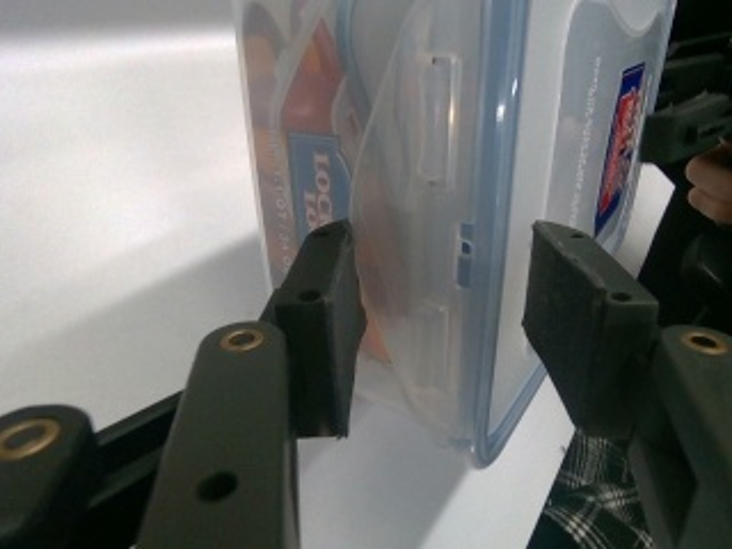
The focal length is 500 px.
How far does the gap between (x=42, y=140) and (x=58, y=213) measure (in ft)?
0.091

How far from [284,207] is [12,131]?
0.087 m

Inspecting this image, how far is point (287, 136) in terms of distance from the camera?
0.133 metres

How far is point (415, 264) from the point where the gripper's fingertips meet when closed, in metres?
0.010

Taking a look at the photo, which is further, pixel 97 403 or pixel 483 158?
pixel 97 403

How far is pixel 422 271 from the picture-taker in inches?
4.38

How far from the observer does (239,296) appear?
16.9cm

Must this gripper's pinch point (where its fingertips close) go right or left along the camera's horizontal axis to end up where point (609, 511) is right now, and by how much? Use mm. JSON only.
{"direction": "right", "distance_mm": 137}

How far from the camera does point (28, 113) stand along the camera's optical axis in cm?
16.6

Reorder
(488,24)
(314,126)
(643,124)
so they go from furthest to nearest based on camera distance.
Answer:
(643,124) → (314,126) → (488,24)

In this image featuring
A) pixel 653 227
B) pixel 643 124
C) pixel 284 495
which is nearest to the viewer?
pixel 284 495

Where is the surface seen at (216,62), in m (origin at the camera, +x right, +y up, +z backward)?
(-0.065, 0.093, -0.225)

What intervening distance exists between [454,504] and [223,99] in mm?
184

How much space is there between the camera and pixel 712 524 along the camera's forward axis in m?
0.052

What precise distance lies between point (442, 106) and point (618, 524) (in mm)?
317

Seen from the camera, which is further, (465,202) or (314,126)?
(314,126)

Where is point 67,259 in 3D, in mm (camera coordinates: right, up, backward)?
(-84, 4, -148)

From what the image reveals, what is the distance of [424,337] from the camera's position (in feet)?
0.395

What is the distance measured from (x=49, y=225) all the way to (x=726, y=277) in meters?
0.435

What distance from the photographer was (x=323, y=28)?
108 mm

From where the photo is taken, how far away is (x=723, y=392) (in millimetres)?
60

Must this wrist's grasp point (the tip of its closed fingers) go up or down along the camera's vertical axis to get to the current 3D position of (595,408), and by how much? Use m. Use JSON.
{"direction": "down", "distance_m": 0.021}

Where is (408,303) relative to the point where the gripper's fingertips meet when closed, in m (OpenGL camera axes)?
(-0.010, -0.005, -0.009)

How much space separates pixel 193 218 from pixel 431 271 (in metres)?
0.101

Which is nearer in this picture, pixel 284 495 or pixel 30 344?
pixel 284 495

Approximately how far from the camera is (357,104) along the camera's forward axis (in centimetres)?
11.0

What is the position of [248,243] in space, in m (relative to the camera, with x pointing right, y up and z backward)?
(-0.042, 0.011, -0.183)
